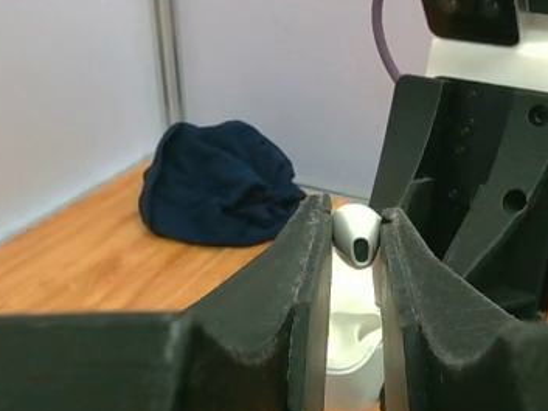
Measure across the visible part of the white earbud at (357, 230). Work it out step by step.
Real size ≈ 1.5 cm
Opposite edges: (357, 203), (357, 267)
Size in the image = 267 - 203 = 64 px
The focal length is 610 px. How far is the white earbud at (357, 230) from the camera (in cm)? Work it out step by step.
Depth = focal length * real size / size in the image = 610 * 1.5 / 64 = 14.3 cm
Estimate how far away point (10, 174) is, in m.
0.72
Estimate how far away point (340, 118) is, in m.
0.87
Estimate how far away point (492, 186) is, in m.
0.21
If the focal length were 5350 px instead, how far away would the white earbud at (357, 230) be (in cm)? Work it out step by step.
Depth = focal length * real size / size in the image = 5350 * 1.5 / 64 = 125.4 cm
